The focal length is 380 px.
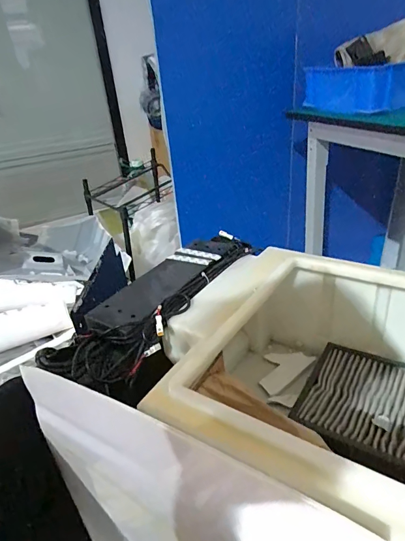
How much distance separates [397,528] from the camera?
0.264m

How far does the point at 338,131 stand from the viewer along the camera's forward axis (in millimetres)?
994

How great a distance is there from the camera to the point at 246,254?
644 millimetres

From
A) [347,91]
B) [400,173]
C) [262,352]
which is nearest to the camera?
[262,352]

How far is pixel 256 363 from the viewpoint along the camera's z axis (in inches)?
29.18

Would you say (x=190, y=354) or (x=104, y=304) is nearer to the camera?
(x=190, y=354)

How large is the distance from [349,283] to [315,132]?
22.29 inches

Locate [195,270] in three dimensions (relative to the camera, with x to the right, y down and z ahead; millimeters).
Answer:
(-10, 1, 588)

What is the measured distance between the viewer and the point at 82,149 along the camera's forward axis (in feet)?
8.752

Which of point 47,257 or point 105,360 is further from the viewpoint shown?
point 47,257

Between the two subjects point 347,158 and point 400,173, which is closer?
point 347,158

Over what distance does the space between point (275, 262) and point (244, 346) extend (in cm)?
20.9

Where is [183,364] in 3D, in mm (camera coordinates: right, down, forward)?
(-21, 106, 429)

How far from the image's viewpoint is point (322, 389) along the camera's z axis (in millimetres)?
581

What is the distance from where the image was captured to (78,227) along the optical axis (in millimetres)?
1466

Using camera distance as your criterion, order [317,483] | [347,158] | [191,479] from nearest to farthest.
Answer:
[317,483] → [191,479] → [347,158]

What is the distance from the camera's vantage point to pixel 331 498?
0.950ft

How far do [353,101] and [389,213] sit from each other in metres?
0.665

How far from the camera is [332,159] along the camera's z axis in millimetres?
1086

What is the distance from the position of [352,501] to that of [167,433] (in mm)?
161

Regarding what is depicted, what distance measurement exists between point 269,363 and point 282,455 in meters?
0.402

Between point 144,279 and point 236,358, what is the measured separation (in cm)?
27.1

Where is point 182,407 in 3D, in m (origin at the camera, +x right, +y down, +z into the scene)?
(-0.020, 0.135, 0.375)
